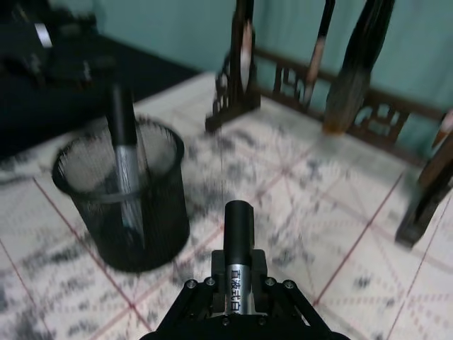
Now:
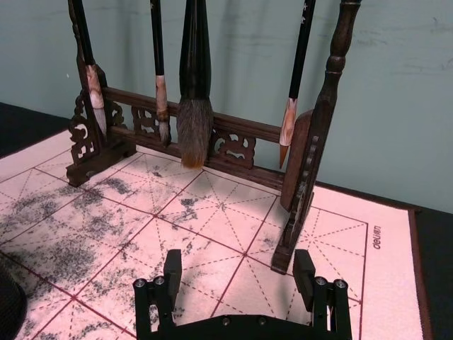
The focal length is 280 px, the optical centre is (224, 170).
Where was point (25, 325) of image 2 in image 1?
[191, 239]
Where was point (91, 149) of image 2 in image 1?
[227, 102]
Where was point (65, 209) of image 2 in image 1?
[205, 153]
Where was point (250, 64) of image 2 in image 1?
[406, 29]
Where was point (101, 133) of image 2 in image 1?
[241, 89]
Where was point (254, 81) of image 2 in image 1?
[405, 48]
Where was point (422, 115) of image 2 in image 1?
out of view
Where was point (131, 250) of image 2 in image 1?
[265, 199]
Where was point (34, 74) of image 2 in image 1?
[170, 21]
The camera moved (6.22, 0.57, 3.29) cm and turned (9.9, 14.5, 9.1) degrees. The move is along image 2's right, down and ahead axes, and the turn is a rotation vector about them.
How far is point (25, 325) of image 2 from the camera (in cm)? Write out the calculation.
Same point in image 1: (191, 239)
Lens distortion: small
Corrected for the turn = (191, 239) rotated by (-9.9, -14.5, -9.1) degrees = (128, 311)
Disparity in x = 128 - 25 = 103 px
Pixels from centre = 128 - 224 = -96 px
Depth = (focal length * move right - pixels from centre * move ahead) / disparity = (280 * 6.22 - (-96) * 3.29) / 103 = (1741.6 - (-315.84)) / 103 = 2057.44 / 103 = 20.0 cm
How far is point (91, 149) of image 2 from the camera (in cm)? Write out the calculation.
Same point in image 1: (227, 102)
Lens distortion: small
Corrected for the turn = (227, 102) rotated by (-9.9, -14.5, -9.1) degrees = (149, 156)
Disparity in x = 149 - 91 = 58 px
Pixels from centre = 149 - 224 = -75 px
Depth = (focal length * move right - pixels from centre * move ahead) / disparity = (280 * 6.22 - (-75) * 3.29) / 58 = (1741.6 - (-246.75)) / 58 = 1988.35 / 58 = 34.3 cm
